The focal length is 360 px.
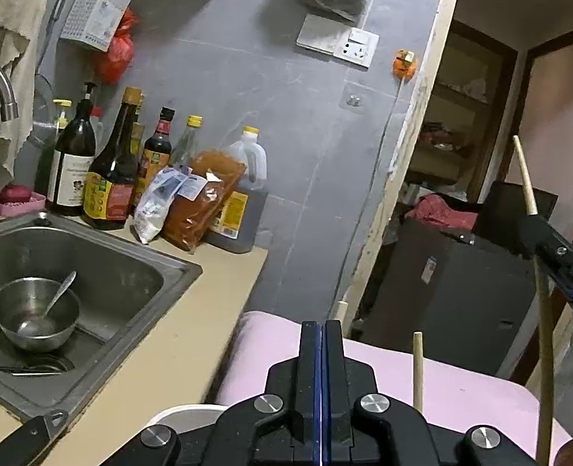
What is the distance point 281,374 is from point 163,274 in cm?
47.7

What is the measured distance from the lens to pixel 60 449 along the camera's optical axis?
0.183 meters

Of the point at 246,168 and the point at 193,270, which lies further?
the point at 246,168

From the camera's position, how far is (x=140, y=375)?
299 millimetres

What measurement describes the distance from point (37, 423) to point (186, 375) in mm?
164

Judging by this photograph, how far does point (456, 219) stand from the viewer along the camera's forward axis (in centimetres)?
171.0

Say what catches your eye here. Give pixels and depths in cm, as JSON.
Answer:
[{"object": "pink board", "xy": [460, 390], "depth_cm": 41.6}, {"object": "table", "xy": [197, 337], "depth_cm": 39.5}, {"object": "steel bowl", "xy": [36, 313], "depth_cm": 49.7}, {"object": "sink", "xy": [126, 266], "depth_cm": 56.1}]

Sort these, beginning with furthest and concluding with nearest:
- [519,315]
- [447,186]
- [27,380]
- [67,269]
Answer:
[447,186] > [519,315] > [67,269] > [27,380]

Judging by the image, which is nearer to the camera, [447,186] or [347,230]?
[347,230]

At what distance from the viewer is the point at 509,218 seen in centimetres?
138.3

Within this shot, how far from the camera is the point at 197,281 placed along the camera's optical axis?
544mm

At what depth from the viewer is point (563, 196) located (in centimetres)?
116.0

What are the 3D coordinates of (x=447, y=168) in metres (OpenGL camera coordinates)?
(0.955, 0.391, -1.976)

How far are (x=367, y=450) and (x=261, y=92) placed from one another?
772 mm

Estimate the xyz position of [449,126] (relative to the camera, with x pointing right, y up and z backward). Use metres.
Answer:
(0.980, 0.652, -1.959)

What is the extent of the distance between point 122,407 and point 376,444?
25.9 cm

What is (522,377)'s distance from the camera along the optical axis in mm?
946

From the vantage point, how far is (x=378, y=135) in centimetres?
75.9
